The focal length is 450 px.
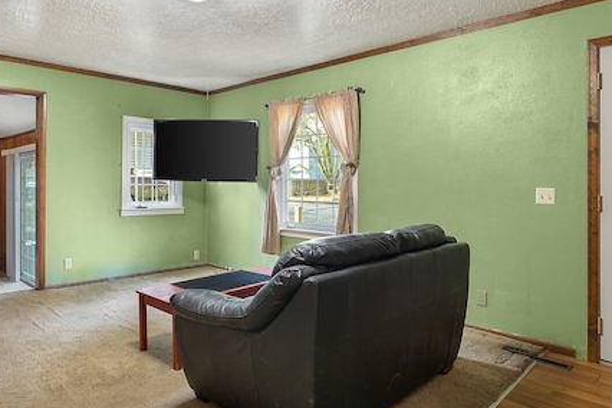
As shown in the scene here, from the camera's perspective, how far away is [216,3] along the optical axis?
10.3ft

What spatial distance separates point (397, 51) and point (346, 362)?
3060 millimetres

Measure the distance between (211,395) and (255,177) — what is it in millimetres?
2822

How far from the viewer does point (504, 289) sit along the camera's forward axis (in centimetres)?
366

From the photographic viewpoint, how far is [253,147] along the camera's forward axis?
4839 mm

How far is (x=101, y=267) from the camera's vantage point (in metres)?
5.04

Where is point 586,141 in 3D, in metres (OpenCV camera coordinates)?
(1.88, -0.43, 3.25)

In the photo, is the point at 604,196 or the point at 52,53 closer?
the point at 604,196

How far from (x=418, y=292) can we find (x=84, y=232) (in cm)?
396

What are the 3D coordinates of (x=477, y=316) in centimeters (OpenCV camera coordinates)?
(135, 89, 384)

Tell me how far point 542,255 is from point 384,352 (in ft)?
6.13

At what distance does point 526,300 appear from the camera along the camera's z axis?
11.7 ft

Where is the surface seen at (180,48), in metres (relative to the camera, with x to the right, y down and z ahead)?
(-1.20, -1.49, 4.11)

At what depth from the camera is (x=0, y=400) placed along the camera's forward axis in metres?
2.36

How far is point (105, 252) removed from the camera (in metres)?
5.07

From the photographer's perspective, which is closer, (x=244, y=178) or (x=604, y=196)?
(x=604, y=196)

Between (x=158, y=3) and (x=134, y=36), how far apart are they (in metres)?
0.80

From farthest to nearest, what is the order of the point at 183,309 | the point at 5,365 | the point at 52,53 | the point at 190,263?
the point at 190,263
the point at 52,53
the point at 5,365
the point at 183,309

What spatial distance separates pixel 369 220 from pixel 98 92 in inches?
132

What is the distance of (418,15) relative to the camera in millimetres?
3449

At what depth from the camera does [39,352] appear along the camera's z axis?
3019 millimetres

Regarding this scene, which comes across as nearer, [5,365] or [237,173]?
[5,365]

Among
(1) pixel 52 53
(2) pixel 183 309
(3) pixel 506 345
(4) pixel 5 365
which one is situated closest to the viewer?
(2) pixel 183 309
